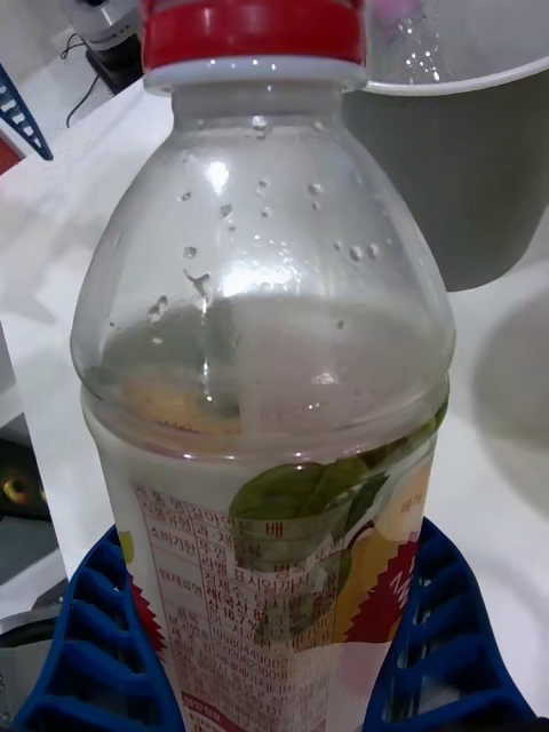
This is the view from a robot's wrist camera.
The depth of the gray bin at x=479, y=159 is 27.7 centimeters.
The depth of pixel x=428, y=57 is 34.1 centimeters.
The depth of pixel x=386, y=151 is 29.4 centimeters.
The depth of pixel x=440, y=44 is 33.2 centimeters.
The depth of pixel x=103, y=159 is 68.5 centimeters.
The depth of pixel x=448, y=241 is 36.2 centimeters.
